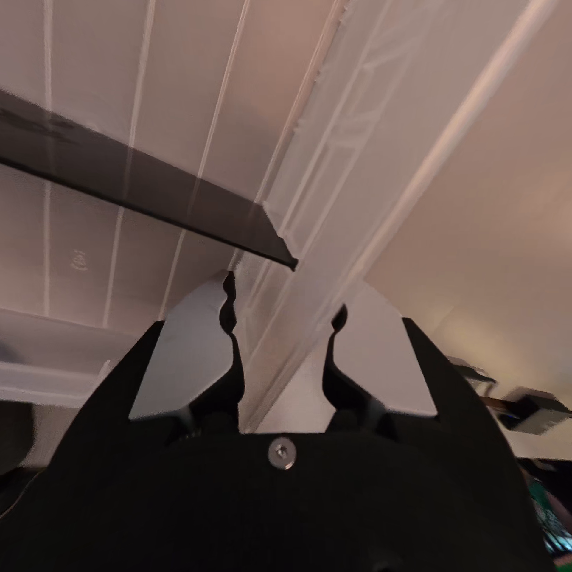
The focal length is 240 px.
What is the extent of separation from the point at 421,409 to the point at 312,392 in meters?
0.223

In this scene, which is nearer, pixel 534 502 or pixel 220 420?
pixel 220 420

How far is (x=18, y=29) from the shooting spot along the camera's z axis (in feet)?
0.323

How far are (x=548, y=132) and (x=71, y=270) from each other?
318mm

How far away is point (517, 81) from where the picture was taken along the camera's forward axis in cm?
13.5

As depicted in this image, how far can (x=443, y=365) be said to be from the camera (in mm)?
73

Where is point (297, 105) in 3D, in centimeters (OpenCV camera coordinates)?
(0.6, -9.5, 12.6)

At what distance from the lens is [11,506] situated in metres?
0.438

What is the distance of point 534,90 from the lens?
0.455 ft

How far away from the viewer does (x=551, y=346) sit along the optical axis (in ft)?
1.100

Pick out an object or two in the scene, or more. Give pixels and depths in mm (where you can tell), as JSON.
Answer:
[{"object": "clear box wall", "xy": [340, 185]}, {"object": "small black block", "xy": [532, 411], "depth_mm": 398}, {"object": "dark panel", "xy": [155, 173], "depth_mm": 106}]

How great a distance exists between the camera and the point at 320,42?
0.375 ft

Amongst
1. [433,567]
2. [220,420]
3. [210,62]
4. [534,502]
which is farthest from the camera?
[534,502]

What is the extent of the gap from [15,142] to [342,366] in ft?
0.386

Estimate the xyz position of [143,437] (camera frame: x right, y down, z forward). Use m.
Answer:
(-0.034, 0.036, 0.056)

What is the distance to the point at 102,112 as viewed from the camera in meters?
0.116

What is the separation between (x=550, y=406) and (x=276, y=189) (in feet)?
1.908

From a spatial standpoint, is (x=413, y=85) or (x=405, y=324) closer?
(x=413, y=85)
